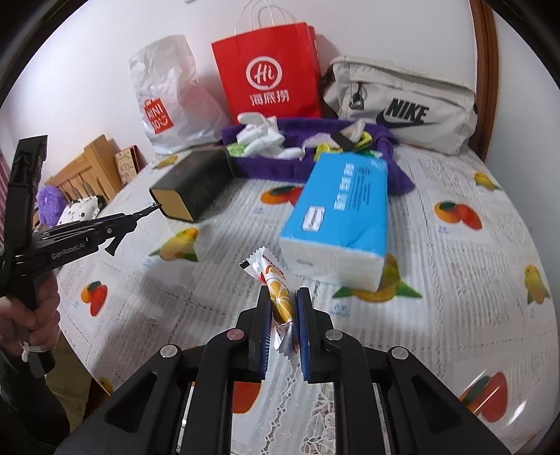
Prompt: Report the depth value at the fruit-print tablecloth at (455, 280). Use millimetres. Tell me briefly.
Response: 171 mm.

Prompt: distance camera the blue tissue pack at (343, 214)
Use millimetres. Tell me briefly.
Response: 177 mm or so.

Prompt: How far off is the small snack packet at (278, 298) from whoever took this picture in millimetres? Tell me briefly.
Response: 108 mm from the camera.

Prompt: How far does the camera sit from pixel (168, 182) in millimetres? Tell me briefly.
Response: 269 mm or so.

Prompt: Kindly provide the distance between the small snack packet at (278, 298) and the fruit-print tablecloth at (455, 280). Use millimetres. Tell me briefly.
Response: Roughly 193 mm.

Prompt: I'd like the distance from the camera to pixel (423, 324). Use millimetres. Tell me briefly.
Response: Depth: 152 mm.

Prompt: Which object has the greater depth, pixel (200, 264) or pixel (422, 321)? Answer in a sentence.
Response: I'd go with pixel (200, 264).

